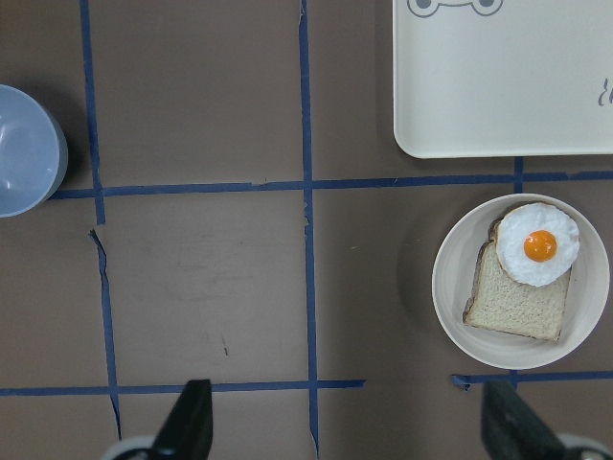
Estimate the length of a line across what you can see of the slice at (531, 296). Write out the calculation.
Real size ~ 10.6 cm
Edge pixels: (475, 281), (564, 305)
Size in pixels = sqrt((564 - 475)**2 + (305 - 281)**2) = 92 px
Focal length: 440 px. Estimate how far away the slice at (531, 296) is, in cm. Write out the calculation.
Depth = focal length * real size / size in pixels = 440 * 10.6 / 92 = 50.7 cm
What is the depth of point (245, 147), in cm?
50.9
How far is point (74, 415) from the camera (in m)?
0.55
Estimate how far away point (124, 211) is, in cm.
51.8
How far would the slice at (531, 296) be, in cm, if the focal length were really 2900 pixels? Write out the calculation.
Depth = focal length * real size / size in pixels = 2900 * 10.6 / 92 = 334.1 cm
